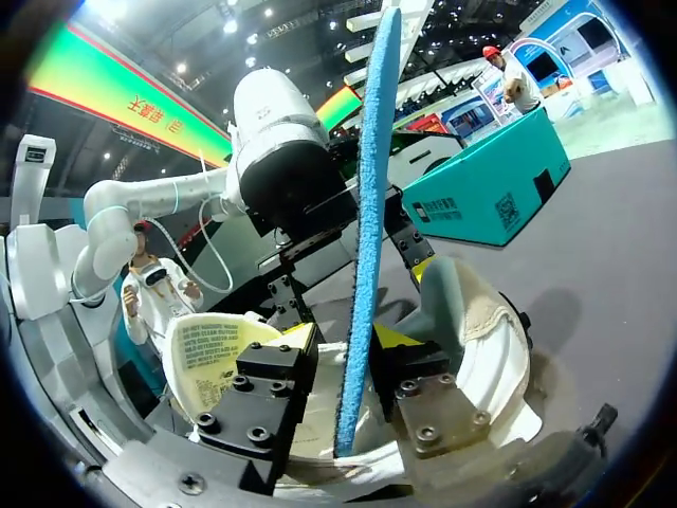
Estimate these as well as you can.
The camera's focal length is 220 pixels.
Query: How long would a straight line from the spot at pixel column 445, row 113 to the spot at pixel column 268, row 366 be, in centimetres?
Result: Looks like 778.8 centimetres.
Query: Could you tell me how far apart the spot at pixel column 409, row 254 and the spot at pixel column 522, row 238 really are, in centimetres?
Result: About 23.0 centimetres.
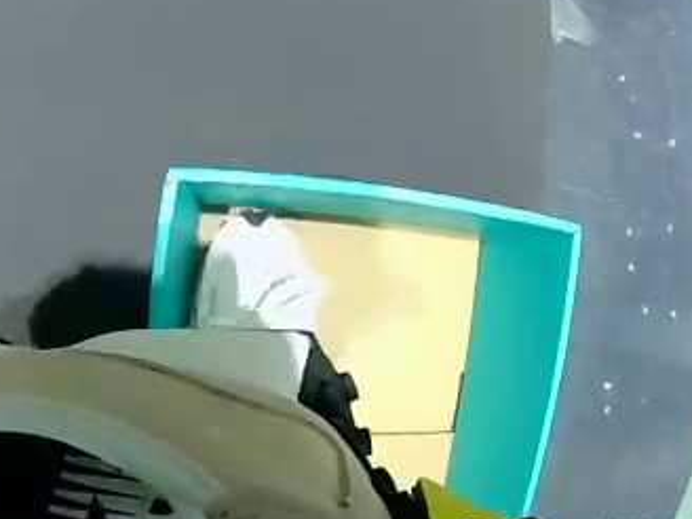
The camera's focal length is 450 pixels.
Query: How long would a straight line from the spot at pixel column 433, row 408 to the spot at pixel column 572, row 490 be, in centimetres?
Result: Looks like 29.0 centimetres.
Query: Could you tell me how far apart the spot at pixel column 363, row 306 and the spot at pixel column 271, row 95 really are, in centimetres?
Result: About 21.7 centimetres.
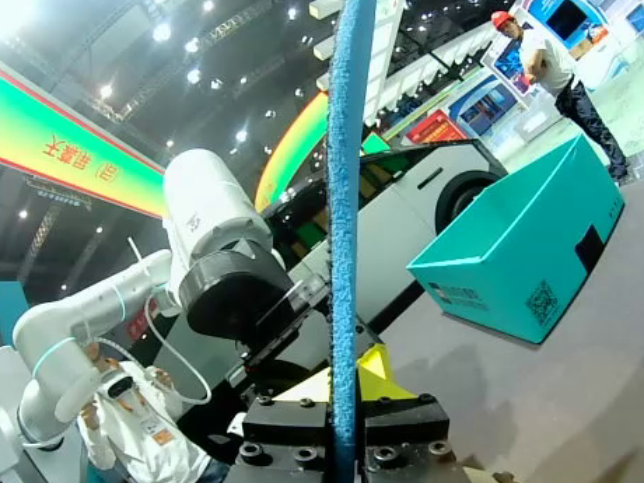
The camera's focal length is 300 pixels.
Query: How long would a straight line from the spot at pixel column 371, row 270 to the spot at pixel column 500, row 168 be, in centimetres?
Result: Looks like 177.2 centimetres.
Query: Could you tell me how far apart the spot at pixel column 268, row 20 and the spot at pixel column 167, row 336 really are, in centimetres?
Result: About 596.3 centimetres.
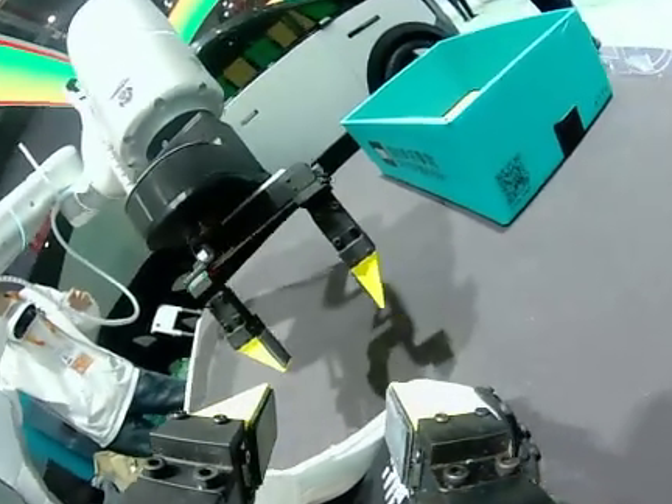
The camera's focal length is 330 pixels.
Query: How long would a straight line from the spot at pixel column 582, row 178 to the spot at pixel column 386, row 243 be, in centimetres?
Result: Looks like 29.0 centimetres.
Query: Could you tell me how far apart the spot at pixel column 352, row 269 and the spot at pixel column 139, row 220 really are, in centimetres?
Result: About 13.3 centimetres.
